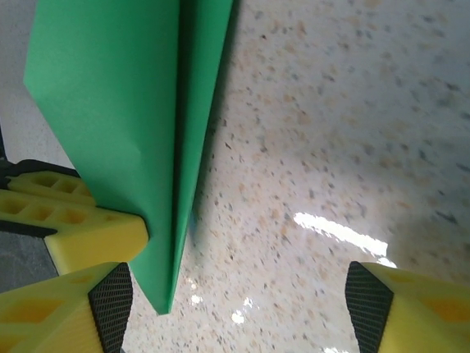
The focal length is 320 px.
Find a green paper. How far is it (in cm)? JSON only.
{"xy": [104, 63], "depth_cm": 11.2}
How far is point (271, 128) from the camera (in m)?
0.124
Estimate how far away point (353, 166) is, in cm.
10.2
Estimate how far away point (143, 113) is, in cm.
12.4
